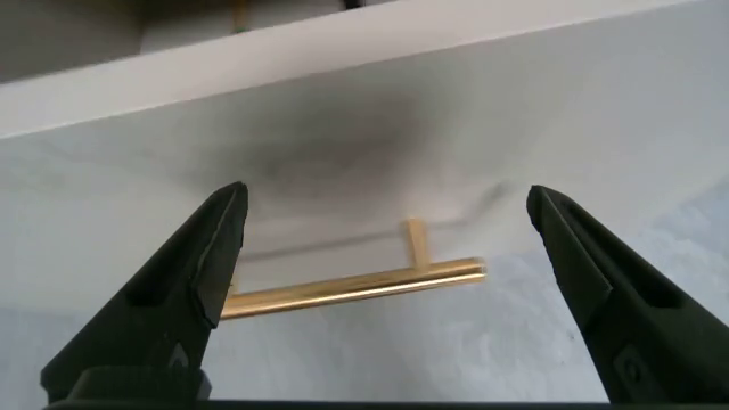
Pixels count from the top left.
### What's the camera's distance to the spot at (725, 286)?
0.570 m

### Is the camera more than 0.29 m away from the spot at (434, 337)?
Yes

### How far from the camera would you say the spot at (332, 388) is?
0.606 m

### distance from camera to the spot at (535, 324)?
0.587 m

